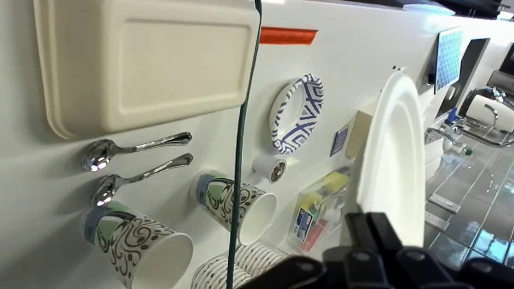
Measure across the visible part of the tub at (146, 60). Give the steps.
Physical size ≈ 21.1 cm
Opposite edges: (41, 70), (249, 70)
Size in the image = 249 - 41 = 208 px
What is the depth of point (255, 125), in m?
0.652
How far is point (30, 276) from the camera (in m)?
0.431
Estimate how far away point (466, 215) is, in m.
1.467
